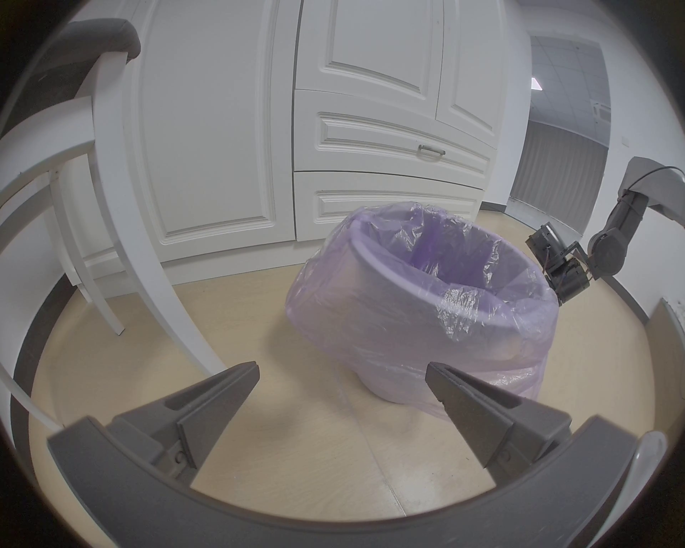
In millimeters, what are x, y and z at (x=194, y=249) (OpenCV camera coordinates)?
(-373, -64, 389)

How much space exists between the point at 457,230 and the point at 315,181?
0.331 metres

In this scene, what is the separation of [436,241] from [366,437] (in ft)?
1.020

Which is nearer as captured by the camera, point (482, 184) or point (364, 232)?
point (364, 232)

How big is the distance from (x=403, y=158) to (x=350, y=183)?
0.574 ft

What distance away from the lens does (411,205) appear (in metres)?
0.244

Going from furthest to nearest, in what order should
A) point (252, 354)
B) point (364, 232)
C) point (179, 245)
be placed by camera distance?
point (179, 245), point (252, 354), point (364, 232)

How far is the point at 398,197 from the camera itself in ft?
1.716

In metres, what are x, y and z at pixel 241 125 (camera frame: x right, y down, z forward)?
(-0.204, -0.302, 0.282)

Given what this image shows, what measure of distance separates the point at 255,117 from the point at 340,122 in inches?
7.27

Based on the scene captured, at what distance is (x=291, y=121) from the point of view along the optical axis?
0.313m

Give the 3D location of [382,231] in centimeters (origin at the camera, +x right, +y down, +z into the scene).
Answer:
(5.2, -5.4, 22.7)

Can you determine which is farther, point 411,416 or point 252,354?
point 252,354

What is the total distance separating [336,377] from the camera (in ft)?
0.940

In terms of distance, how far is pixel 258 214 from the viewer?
411 millimetres

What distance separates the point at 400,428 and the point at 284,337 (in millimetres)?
259

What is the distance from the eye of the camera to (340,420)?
0.758 feet

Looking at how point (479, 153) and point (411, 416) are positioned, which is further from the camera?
point (479, 153)

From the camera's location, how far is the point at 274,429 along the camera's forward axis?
0.688 feet

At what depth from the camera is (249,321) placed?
0.367 meters

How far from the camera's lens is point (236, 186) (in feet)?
1.160

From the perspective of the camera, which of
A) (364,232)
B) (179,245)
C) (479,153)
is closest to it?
(364,232)

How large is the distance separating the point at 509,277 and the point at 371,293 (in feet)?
0.641
